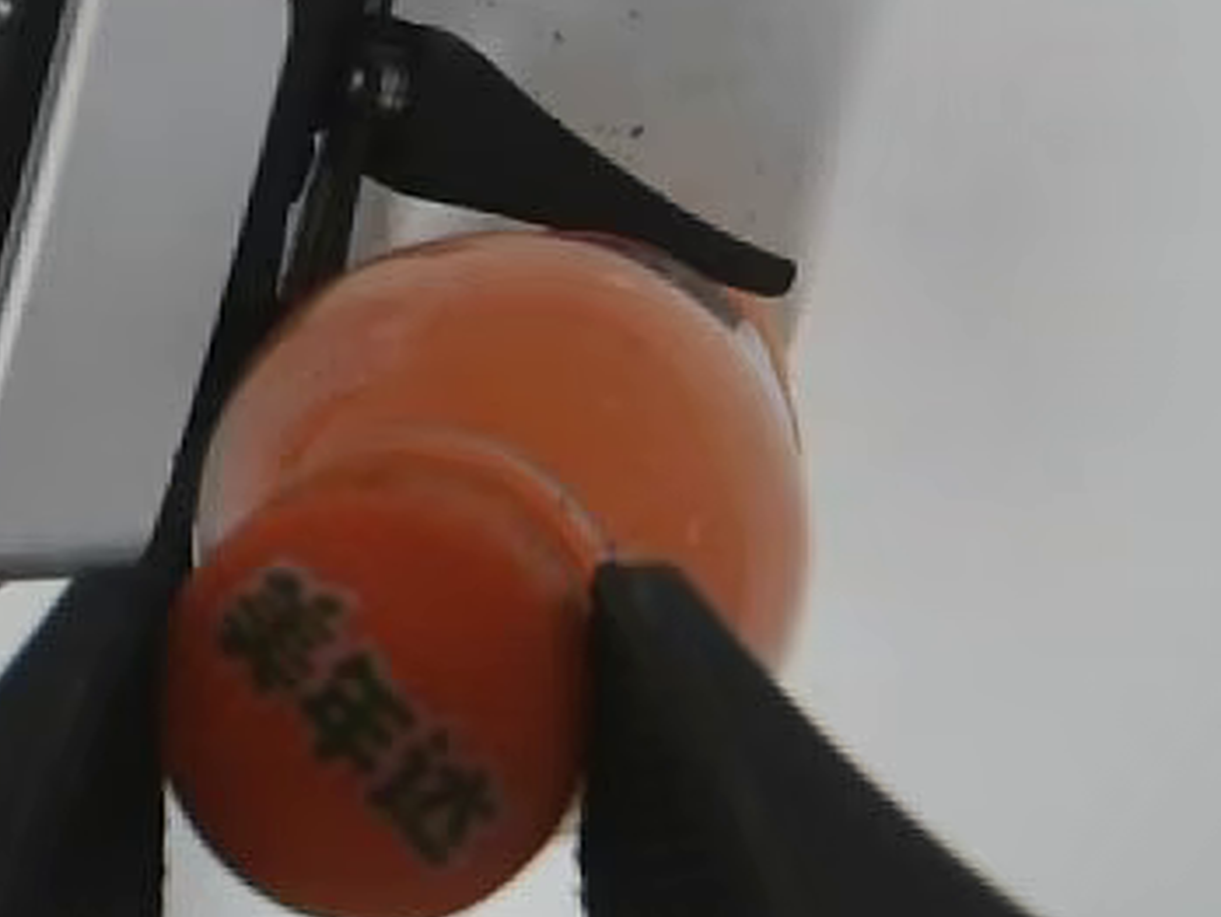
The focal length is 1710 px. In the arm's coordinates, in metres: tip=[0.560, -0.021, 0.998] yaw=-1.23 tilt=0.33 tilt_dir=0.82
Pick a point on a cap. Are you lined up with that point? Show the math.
Cap: at (376, 722)
Spot straight below the gripper: (383, 698)
Error right in the image ~ 0.001 m
Error up in the image ~ 0.003 m
Image right, in the arm's axes = (cos(yaw), sin(yaw)) = (cos(-1.23), sin(-1.23)) = (0.334, -0.942)
Image up, in the arm's axes = (-sin(yaw), cos(yaw)) = (0.942, 0.334)
Move = error right * image right + error up * image up = 0.001 * (0.334, -0.942) + 0.003 * (0.942, 0.334) = (0.003, 0.000) m
New position = tip + move = (0.560, -0.021) + (0.003, 0.000) = (0.563, -0.021) m
Distance to move = sqrt(0.003**2 + 0.000**2) = 0.003 m
Lined up (within 0.02 m)? 0.003 < 0.02, so yes
